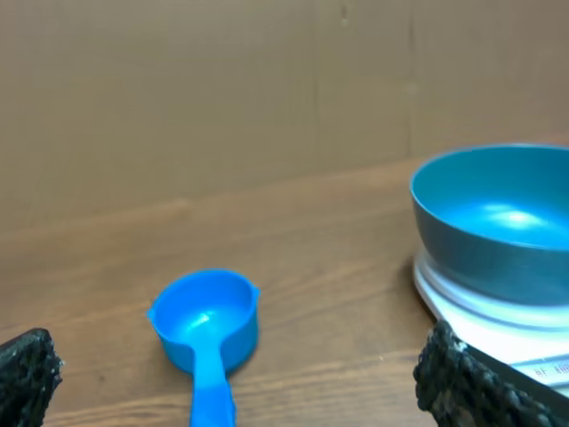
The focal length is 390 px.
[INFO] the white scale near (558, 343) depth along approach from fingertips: 12.4 cm.
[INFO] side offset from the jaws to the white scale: Right by 21.4 cm.
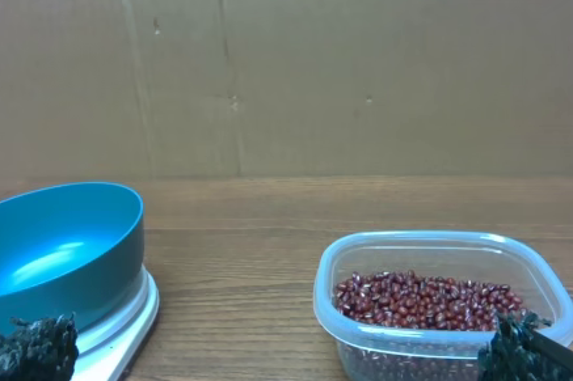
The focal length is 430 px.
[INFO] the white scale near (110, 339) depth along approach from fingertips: 17.5 cm.
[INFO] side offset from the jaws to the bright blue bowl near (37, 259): Left by 23.5 cm.
